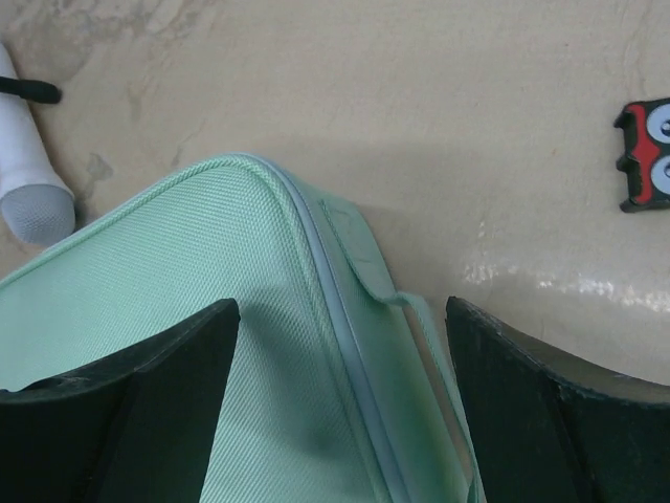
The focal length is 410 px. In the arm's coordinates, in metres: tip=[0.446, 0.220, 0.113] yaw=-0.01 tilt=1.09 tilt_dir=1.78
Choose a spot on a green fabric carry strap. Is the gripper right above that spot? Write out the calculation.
Green fabric carry strap: pixel (352, 245)
Spot straight below the gripper: (339, 307)
Gap right in the image ≈ -0.006 m (as if seen from straight overhead; perspective puts the point's pixel right of the landing spot)
Gap up in the image ≈ 0.028 m
Image right, in the arm's axes = (cos(yaw), sin(yaw)) = (cos(-0.01), sin(-0.01)) = (1.000, -0.010)
Image up, in the arm's axes = (-sin(yaw), cos(yaw)) = (0.010, 1.000)
Move = gap right × image right + gap up × image up = -0.006 × (1.000, -0.010) + 0.028 × (0.010, 1.000) = (-0.006, 0.028) m
Target = tip + move = (0.446, 0.220) + (-0.006, 0.028) = (0.440, 0.248) m
Distance to move = √((-0.006)² + 0.028²) = 0.029 m
Lined up (within 0.02 m)? 0.029 ≥ 0.02, so no
